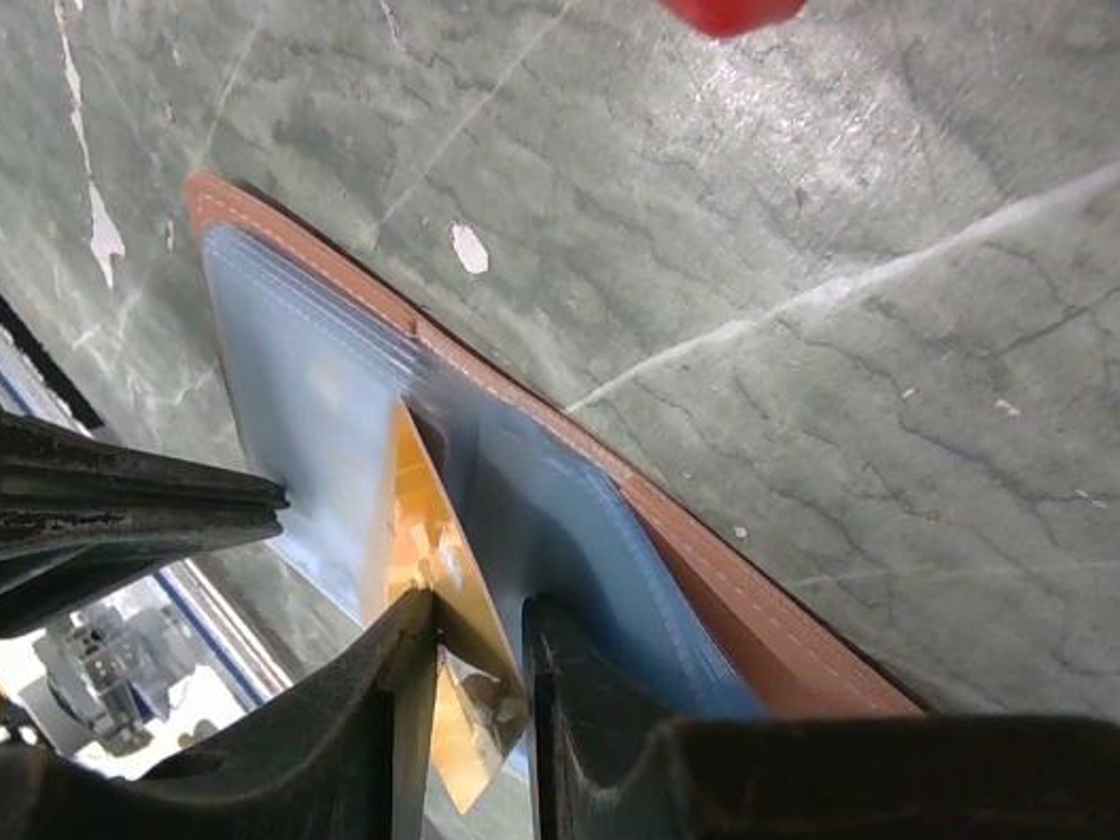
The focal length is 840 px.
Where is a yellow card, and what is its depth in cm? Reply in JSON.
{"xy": [482, 694], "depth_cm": 14.5}
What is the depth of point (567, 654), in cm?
10.8
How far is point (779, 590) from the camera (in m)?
0.112
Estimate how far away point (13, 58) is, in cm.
20.4
